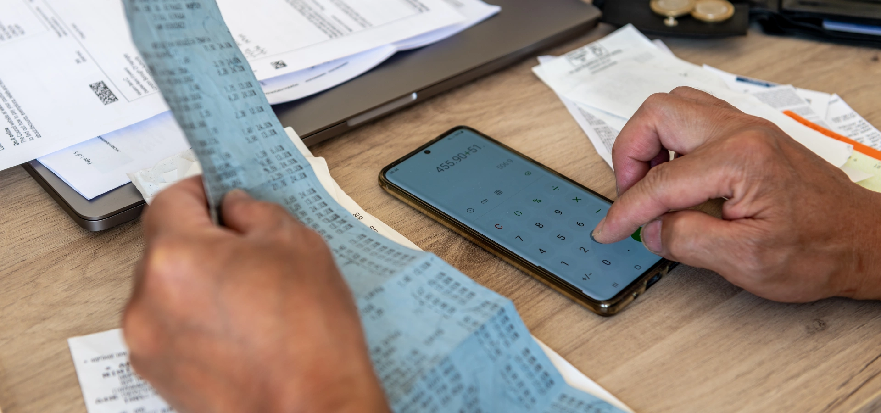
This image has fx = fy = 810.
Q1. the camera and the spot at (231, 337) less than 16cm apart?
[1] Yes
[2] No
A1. 2

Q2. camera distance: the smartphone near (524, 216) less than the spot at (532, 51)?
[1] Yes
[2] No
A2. 1

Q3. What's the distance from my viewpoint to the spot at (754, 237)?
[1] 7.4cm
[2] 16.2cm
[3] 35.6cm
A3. 3

